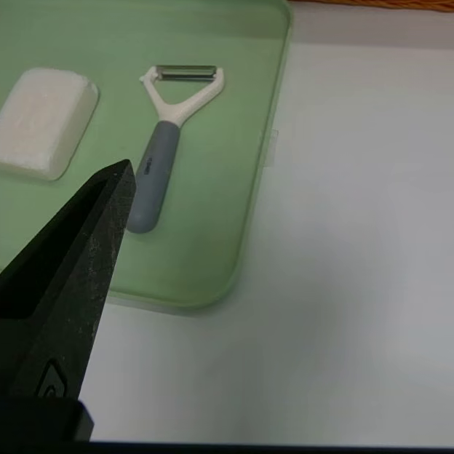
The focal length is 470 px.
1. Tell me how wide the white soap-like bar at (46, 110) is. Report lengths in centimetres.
6.2
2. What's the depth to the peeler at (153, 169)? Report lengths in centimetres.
32.1
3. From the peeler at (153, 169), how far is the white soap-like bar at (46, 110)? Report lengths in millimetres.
99
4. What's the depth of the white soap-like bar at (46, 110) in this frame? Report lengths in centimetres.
34.5
